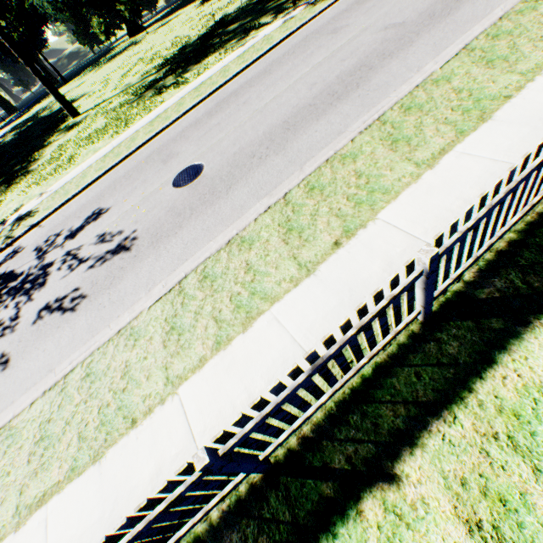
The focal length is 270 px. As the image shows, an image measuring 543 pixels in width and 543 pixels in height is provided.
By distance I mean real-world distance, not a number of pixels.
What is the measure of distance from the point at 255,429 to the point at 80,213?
10672 mm

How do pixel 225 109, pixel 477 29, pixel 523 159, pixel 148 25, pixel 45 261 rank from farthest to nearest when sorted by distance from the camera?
1. pixel 148 25
2. pixel 225 109
3. pixel 45 261
4. pixel 477 29
5. pixel 523 159

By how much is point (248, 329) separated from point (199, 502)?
2006mm

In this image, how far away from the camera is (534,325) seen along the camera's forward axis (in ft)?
9.27

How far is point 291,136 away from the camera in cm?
707

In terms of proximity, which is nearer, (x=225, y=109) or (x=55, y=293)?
(x=55, y=293)

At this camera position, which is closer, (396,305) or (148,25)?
(396,305)

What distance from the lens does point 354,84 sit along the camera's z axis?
24.1 ft

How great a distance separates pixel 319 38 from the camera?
1056 cm

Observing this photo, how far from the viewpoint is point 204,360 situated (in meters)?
4.04

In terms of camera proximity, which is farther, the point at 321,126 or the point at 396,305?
the point at 321,126

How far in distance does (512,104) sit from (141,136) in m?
12.8

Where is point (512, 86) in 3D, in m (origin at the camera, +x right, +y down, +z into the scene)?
(4.25, -3.26, 4.80)

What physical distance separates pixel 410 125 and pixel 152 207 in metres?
6.73

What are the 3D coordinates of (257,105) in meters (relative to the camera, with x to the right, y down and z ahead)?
(-0.47, -5.57, 9.12)

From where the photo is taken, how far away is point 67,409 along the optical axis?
179 inches

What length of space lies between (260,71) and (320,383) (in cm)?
1234

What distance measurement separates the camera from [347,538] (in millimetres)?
2471

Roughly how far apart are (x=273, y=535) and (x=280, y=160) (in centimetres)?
660

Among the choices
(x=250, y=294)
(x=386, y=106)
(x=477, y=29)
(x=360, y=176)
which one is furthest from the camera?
(x=477, y=29)

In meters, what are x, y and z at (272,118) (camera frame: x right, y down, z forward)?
(0.04, -4.57, 8.10)

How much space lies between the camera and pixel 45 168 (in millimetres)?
16531

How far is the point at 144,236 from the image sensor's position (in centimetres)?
707
